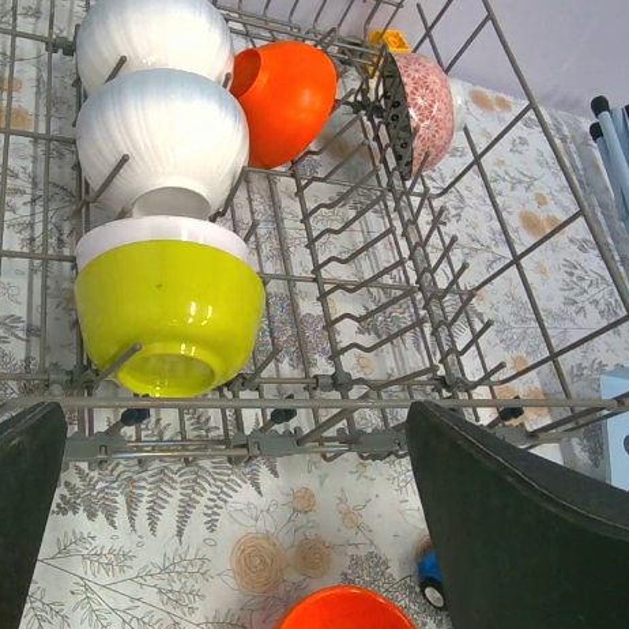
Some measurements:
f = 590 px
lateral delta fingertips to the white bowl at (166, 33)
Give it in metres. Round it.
left by 0.05 m
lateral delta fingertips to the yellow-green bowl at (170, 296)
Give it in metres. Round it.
left by 0.04 m
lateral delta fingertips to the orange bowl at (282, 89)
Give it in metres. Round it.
right by 0.03 m
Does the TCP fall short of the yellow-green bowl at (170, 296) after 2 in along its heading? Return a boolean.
true
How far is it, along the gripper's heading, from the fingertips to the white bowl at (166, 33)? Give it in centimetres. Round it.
32 cm
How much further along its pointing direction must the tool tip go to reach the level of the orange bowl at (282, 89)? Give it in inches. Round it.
14 in
